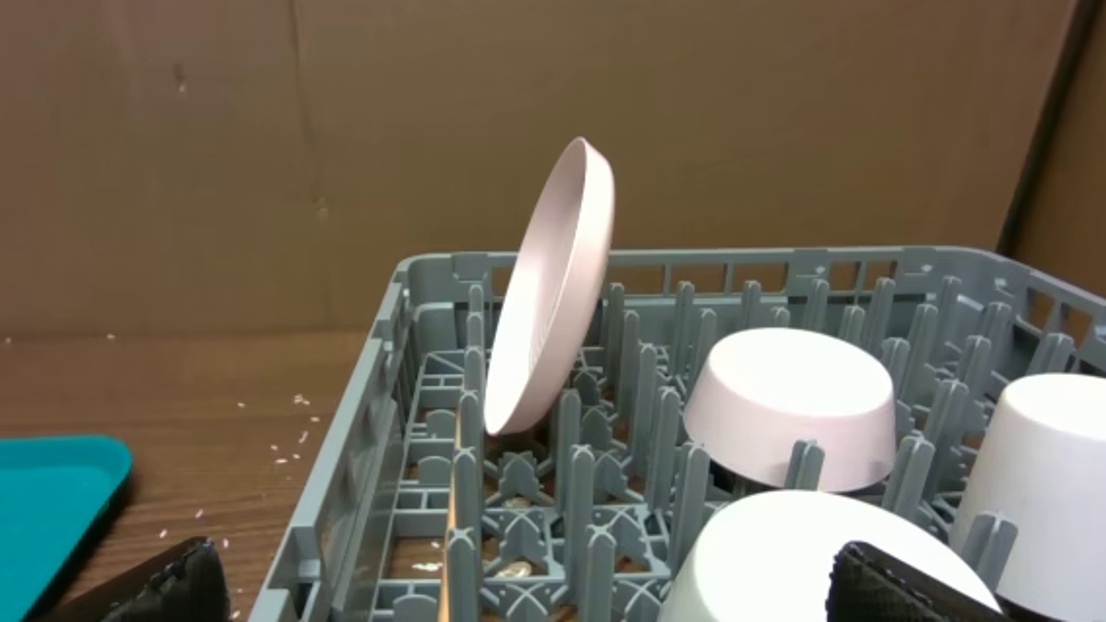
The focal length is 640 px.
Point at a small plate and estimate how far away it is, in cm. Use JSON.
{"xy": [584, 221], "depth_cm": 30.3}
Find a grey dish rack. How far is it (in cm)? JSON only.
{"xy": [615, 435], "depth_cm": 44.6}
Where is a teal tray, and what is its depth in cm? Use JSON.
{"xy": [8, 498], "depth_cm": 39.0}
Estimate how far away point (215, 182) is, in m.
0.563
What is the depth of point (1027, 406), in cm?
25.9
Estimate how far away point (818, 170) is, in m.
0.592
